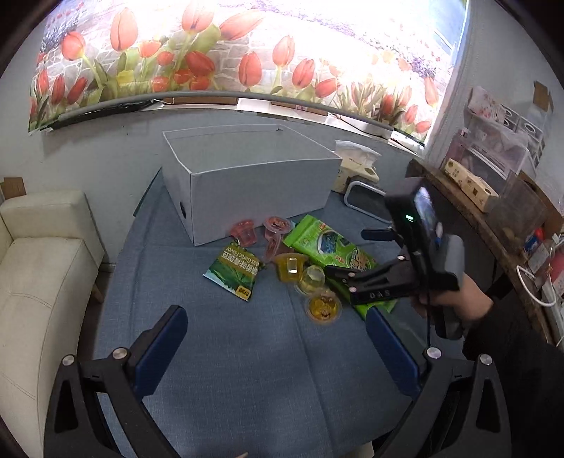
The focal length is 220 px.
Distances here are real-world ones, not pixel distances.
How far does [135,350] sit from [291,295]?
23.5cm

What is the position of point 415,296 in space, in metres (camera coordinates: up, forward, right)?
(-0.058, 0.198, 0.150)

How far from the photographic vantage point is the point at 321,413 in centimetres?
17.9

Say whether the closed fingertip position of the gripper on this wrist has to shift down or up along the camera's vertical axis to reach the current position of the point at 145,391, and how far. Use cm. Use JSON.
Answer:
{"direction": "down", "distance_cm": 2.3}

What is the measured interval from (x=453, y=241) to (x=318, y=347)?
210 mm

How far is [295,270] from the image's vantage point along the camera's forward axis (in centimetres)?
29.1

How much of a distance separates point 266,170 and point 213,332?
0.223 metres

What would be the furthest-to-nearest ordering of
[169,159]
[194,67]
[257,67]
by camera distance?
[257,67] → [194,67] → [169,159]

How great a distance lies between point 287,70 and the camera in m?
0.439

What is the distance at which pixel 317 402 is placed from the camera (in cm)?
18.8

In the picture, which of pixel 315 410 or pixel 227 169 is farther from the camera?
pixel 227 169

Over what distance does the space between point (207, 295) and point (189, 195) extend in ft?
0.418

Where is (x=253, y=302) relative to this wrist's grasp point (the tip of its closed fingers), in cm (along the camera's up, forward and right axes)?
(-4.0, 13.7, -3.1)

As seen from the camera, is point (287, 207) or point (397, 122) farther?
point (397, 122)

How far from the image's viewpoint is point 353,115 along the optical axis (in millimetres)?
578

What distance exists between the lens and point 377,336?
0.092m

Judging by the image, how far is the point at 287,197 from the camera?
361 mm

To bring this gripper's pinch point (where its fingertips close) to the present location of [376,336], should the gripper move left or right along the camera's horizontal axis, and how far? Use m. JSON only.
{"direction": "right", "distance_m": 0.049}

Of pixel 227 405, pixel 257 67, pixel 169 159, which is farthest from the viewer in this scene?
pixel 257 67

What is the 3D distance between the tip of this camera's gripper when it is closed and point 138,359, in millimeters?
88

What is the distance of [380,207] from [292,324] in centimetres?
35.0

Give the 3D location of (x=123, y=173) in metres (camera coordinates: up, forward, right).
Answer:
(0.228, 0.546, -0.504)

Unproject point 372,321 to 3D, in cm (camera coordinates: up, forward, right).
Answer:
(-4.0, 9.9, 4.9)

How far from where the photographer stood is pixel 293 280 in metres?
0.296

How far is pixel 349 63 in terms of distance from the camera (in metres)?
0.441

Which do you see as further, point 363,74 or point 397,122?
point 397,122

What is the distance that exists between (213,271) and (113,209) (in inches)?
25.43
